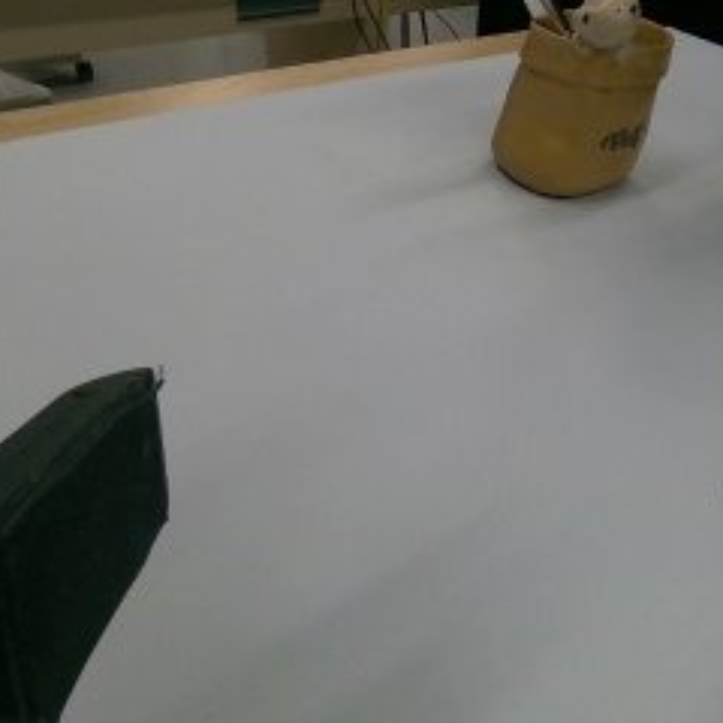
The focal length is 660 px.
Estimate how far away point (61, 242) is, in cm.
29.3
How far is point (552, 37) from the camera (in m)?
0.32
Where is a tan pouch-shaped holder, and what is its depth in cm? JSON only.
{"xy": [573, 125], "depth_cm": 32.9}
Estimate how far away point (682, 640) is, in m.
0.18
